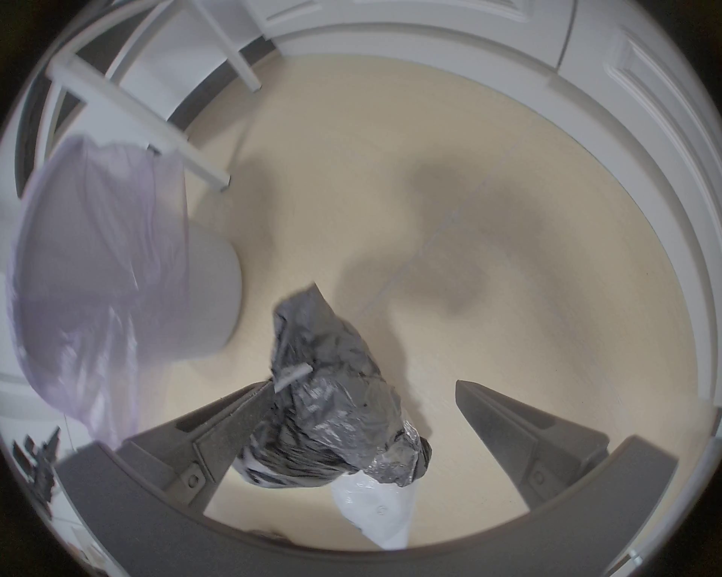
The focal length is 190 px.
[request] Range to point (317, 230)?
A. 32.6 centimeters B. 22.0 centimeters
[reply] B
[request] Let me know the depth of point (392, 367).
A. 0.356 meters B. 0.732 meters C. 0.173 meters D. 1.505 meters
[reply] C
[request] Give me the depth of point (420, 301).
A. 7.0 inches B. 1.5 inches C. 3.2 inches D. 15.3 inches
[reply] A
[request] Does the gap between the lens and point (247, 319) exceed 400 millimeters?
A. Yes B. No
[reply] B
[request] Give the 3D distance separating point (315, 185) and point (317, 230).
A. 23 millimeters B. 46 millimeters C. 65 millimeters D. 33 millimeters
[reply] C
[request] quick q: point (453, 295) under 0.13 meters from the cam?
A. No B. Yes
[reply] A
